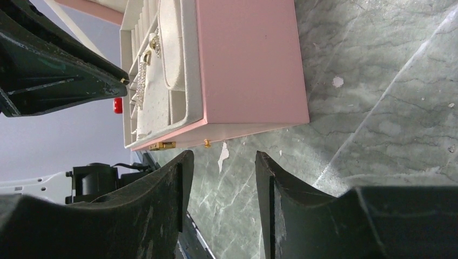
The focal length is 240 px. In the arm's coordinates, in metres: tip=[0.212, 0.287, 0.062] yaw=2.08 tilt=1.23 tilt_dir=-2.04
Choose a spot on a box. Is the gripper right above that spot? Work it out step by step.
Box: at (249, 65)
Spot straight below the gripper: (286, 154)
Error right in the image ≈ 0.021 m, ignoring height (the point only appears left of the landing spot because of the viewpoint)
Error up in the image ≈ 0.055 m
Image right, in the arm's axes = (cos(yaw), sin(yaw)) = (cos(2.08), sin(2.08)) = (-0.487, 0.873)
Image up, in the arm's axes = (-sin(yaw), cos(yaw)) = (-0.873, -0.487)
Move = error right × image right + error up × image up = 0.021 × (-0.487, 0.873) + 0.055 × (-0.873, -0.487) = (-0.058, -0.008) m
Target = tip + move = (0.212, 0.287) + (-0.058, -0.008) = (0.154, 0.279) m
Length of the move = √((-0.058)² + (-0.008)²) = 0.059 m
Lined up (within 0.02 m)? 0.059 ≥ 0.02, so no
